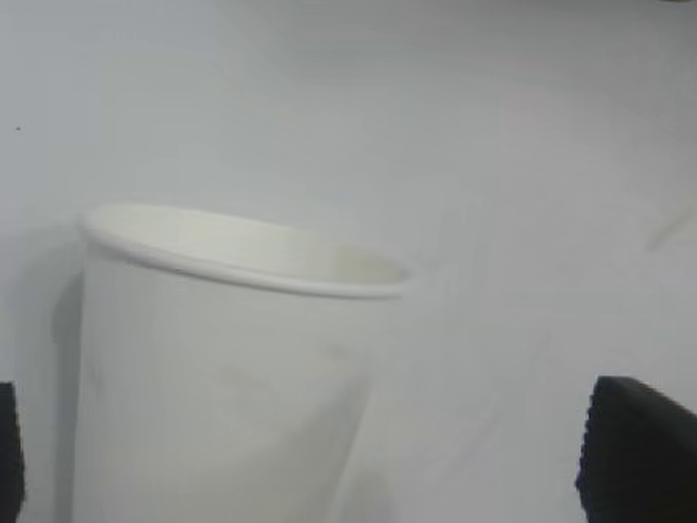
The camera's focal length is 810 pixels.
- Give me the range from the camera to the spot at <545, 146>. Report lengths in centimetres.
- 20 cm.
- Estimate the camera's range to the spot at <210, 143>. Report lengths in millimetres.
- Looks like 197 mm.
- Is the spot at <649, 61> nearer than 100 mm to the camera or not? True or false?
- False.
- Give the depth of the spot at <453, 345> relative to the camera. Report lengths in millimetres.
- 196 mm.
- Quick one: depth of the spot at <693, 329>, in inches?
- The spot at <693, 329> sits about 8 in away.
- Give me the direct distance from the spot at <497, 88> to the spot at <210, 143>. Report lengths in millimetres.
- Roughly 71 mm in a straight line.
